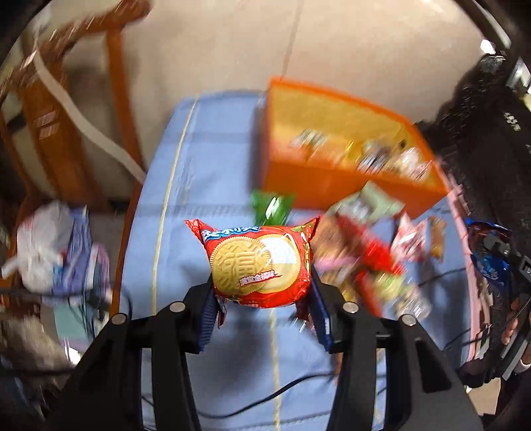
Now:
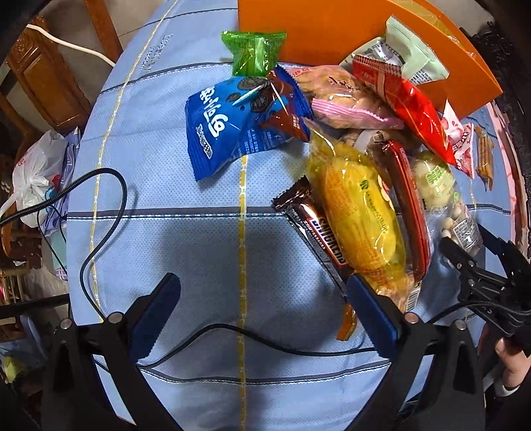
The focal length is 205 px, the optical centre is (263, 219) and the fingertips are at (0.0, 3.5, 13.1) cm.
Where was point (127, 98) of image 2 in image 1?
[169, 228]
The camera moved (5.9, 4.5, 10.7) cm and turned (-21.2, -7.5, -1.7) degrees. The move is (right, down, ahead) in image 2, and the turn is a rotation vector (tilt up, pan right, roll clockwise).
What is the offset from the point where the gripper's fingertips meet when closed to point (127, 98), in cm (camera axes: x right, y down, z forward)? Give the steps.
Match in image 1: (169, 228)
Lens distortion: too large to triangulate
Depth ≈ 16.5 cm
Right of the camera ≈ -15.6 cm
Down from the camera ≈ -13.8 cm
From the fingertips = (right, down, depth) − fingertips = (-15.6, -13.8, 16.5) − (0.0, 3.5, 13.1) = (-15.6, -17.3, 3.4) cm
Between the fingers? no
